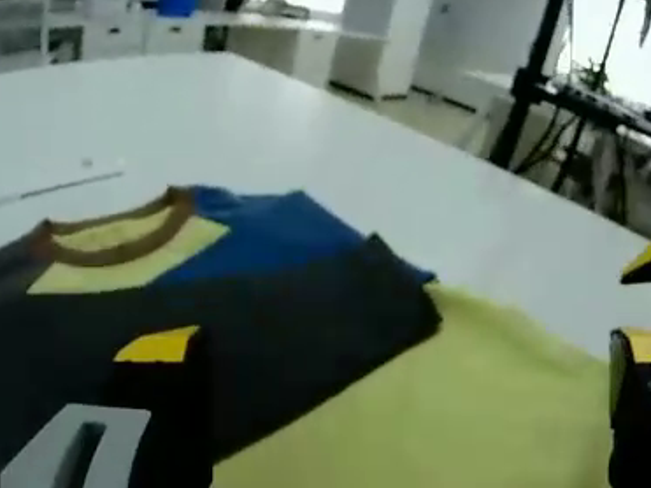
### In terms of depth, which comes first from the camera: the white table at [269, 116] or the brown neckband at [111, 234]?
It looks like the brown neckband is nearer.

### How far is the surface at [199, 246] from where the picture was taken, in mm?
About 253 millimeters.

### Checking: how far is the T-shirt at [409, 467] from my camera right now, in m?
It's about 0.147 meters away.

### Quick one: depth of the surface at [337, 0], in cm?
The surface at [337, 0] sits about 431.7 centimeters away.

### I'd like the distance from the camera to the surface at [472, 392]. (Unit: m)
I'd say 0.185 meters.

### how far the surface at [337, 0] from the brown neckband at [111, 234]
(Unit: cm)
About 522.6 centimeters.

